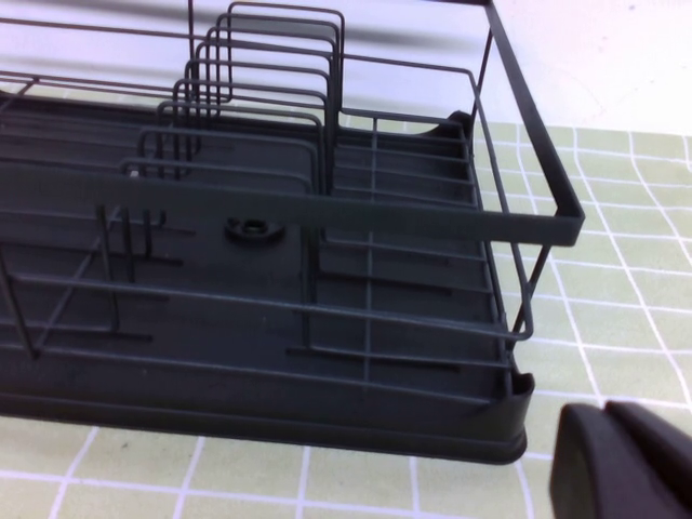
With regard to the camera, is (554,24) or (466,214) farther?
(554,24)

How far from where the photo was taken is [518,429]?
12.92 inches

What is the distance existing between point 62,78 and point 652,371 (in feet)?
1.79

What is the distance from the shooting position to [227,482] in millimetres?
314

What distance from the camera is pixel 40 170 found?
0.813 ft

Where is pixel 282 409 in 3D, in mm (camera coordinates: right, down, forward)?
(-27, 72, 327)

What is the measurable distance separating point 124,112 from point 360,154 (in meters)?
0.21

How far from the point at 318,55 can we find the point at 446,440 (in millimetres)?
360

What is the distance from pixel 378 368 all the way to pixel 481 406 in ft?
0.20

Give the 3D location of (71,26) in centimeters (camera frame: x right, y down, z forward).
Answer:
(-23.7, -21.6, 58.9)

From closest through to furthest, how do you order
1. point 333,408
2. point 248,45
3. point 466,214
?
point 466,214 → point 333,408 → point 248,45

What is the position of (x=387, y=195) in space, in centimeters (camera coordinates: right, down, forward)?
(4.0, -5.6, 50.4)

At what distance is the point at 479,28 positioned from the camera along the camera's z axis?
599 millimetres

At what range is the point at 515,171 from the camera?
0.59m

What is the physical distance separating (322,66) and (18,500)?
0.46 metres

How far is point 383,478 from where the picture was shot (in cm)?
32.2

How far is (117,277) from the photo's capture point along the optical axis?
1.294 feet

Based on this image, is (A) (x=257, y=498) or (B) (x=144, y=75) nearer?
(A) (x=257, y=498)

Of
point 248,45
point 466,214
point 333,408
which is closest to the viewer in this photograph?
point 466,214

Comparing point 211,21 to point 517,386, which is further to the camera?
point 211,21

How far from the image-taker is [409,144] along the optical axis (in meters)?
0.57

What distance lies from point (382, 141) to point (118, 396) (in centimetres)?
33.3

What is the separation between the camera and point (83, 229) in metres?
0.43
